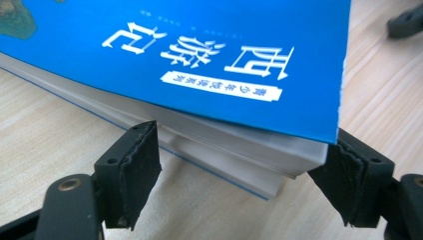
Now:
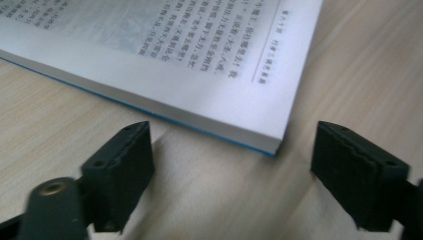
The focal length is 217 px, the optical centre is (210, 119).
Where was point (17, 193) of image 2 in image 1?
hidden
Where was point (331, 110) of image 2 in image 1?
hidden
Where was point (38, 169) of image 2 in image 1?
hidden
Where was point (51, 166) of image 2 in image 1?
hidden
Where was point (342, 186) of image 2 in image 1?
on the gripper
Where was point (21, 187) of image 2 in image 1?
hidden
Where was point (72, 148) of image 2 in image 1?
hidden
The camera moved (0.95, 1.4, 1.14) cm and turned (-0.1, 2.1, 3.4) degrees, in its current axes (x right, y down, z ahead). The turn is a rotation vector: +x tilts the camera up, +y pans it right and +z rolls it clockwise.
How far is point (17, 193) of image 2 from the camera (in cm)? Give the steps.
Match in image 1: hidden, so can't triangulate
Depth: about 9.8 cm
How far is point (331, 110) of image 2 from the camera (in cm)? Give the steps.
Match in image 1: hidden, so can't triangulate
Depth: about 12.1 cm
